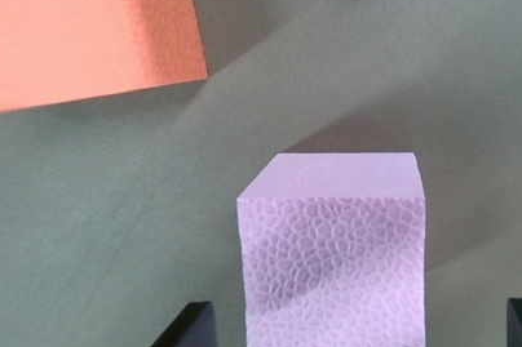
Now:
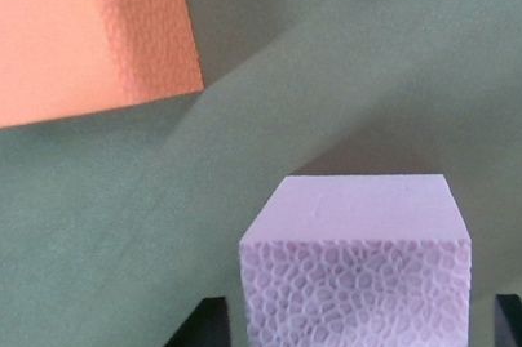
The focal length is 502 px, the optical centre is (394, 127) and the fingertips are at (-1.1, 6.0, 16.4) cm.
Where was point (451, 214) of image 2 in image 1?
[413, 181]
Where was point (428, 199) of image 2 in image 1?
[396, 170]
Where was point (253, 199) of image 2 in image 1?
[250, 172]
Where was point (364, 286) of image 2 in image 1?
[338, 235]
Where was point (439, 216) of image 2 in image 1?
[403, 181]
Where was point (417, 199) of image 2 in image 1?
[387, 169]
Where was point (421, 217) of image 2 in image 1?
[388, 182]
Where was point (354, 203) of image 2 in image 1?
[334, 172]
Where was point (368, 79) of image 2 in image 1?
[349, 70]
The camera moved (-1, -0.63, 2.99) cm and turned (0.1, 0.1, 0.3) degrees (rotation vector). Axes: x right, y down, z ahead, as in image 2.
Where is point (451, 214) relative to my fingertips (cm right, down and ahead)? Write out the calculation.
Match in image 1: (413, 181)
Lens distortion: small
Without the rotation = (413, 181) rotated by (-0.1, -0.1, -0.3) degrees = (412, 182)
Parallax in x = 412 - 451 = -39 px
Pixels from centre = 412 - 394 = 18 px
Depth = (focal length * move right - pixels from centre * move ahead) / parallax = (502 * (-1) - 18 * 2.99) / (-39) = (-502 - 53.82) / (-39) = -555.82 / (-39) = 14.3 cm
Right of the camera = (x - centre x) * depth / focal length = (451 - 394) * 14.3 / 502 = 1.6 cm
Down from the camera = (y - centre y) * depth / focal length = (214 - 127) * 14.3 / 502 = 2.5 cm
Offset = (right, down, depth) - fingertips = (1.6, 2.5, 14.3) - (-1.1, 6.0, 16.4) = (2.7, -3.5, -2.1) cm
Between the fingers? no
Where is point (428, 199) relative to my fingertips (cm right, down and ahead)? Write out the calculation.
Match in image 1: (396, 170)
Lens distortion: small
Without the rotation = (396, 170) rotated by (-0.1, -0.1, -0.3) degrees = (395, 171)
Parallax in x = 395 - 428 = -33 px
Pixels from centre = 395 - 394 = 1 px
Depth = (focal length * move right - pixels from centre * move ahead) / parallax = (502 * (-1) - 1 * 2.99) / (-33) = (-502 - 2.99) / (-33) = -504.99 / (-33) = 15.3 cm
Right of the camera = (x - centre x) * depth / focal length = (428 - 394) * 15.3 / 502 = 1.0 cm
Down from the camera = (y - centre y) * depth / focal length = (199 - 127) * 15.3 / 502 = 2.2 cm
Offset = (right, down, depth) - fingertips = (1.0, 2.2, 15.3) - (-1.1, 6.0, 16.4) = (2.1, -3.8, -1.1) cm
Between the fingers? no
